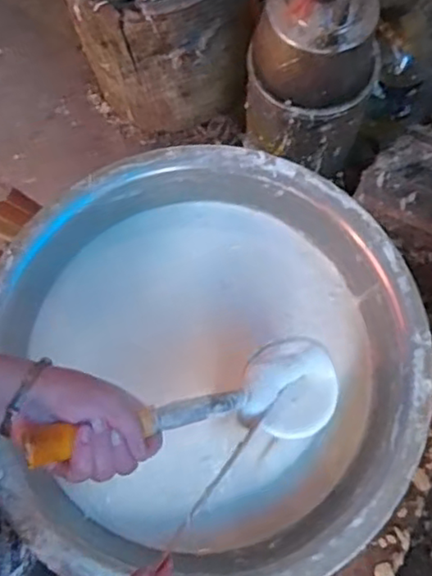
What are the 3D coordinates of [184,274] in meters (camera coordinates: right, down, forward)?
(-0.042, -0.018, 0.839)

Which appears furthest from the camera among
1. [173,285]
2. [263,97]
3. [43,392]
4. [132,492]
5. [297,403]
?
[263,97]

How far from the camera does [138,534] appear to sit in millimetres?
733

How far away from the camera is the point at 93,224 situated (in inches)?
32.54

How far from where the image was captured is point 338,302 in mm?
819

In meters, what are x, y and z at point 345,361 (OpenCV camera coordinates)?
(0.164, 0.092, 0.806)

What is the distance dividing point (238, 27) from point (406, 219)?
523 millimetres

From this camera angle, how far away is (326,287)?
82.7 centimetres

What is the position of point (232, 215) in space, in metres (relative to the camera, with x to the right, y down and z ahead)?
(0.022, -0.098, 0.849)

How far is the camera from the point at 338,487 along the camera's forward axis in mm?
735

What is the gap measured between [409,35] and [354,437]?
2.641 feet

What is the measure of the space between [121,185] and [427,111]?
2.885ft

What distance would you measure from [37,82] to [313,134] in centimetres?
74.5

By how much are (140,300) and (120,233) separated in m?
0.09

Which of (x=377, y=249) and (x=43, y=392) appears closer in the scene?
(x=43, y=392)

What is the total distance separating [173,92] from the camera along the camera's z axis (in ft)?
4.26

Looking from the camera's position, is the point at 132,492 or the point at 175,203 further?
the point at 175,203

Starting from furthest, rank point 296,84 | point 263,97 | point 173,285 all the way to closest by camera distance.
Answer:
1. point 263,97
2. point 296,84
3. point 173,285

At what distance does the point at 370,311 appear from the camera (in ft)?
2.57

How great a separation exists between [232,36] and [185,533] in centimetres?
88.7

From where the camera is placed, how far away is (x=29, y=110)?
150.3cm

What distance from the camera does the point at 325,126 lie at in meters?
1.15

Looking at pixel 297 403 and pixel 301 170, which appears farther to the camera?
pixel 301 170
